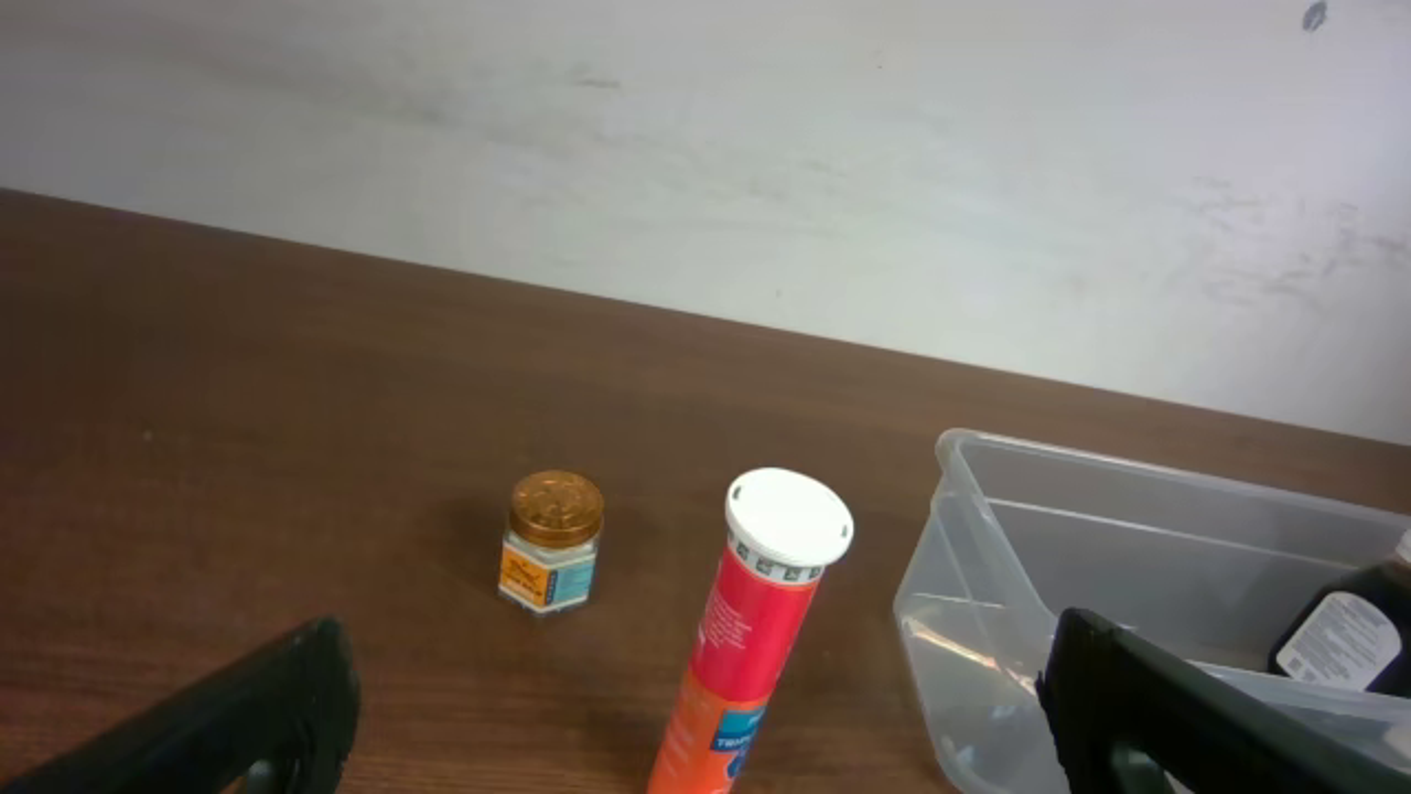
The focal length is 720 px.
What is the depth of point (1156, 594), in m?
0.372
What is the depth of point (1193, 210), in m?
0.619
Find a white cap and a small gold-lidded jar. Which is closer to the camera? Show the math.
White cap: pixel (790, 519), depth ~ 18.1 cm
Small gold-lidded jar: pixel (556, 497), depth ~ 30.2 cm
Comparison: 18.1 < 30.2
Closer to the camera: white cap
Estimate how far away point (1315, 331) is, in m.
0.690
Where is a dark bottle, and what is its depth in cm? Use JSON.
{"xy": [1345, 642], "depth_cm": 34.2}
